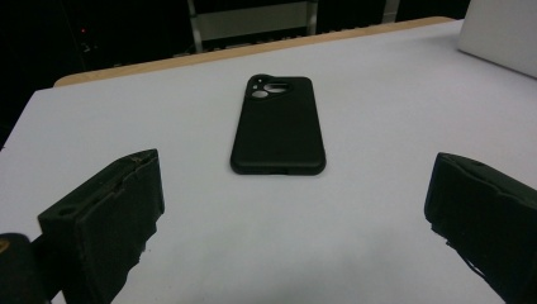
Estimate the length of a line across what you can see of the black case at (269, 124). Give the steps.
Actual size: about 7.4 cm
Opposite edges: (238, 124), (318, 124)
Size in pixels = 318 - 238 = 80 px
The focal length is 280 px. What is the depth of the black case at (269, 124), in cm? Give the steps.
Distance = focal length * actual size / size in pixels = 280 * 7.4 / 80 = 25.9 cm
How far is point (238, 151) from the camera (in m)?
0.229
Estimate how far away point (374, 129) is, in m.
0.265
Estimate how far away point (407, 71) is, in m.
0.365
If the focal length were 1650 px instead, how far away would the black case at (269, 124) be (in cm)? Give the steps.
Distance = focal length * actual size / size in pixels = 1650 * 7.4 / 80 = 152.6 cm
